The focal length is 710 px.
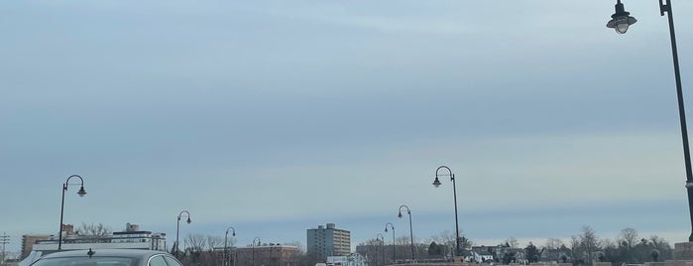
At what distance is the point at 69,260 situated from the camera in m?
8.88

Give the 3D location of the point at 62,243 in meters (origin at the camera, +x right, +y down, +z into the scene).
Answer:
(-22.53, 8.78, 56.66)

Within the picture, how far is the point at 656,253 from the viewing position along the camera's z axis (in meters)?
25.4

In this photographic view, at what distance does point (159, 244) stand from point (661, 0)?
6844 centimetres

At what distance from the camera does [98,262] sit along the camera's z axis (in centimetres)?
877

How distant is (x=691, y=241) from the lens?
14.3m

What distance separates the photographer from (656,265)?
62.2 ft

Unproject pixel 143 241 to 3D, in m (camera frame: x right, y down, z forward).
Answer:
(-15.89, 8.49, 55.75)

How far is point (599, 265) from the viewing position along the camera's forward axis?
28812 mm

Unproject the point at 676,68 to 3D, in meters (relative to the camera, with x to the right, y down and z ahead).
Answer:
(6.24, -1.21, 13.48)

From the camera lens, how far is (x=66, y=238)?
73062mm

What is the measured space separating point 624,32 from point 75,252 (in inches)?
396

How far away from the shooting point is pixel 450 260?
53.9 metres

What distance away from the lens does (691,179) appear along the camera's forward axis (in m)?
12.8

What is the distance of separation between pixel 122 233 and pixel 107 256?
72.8m
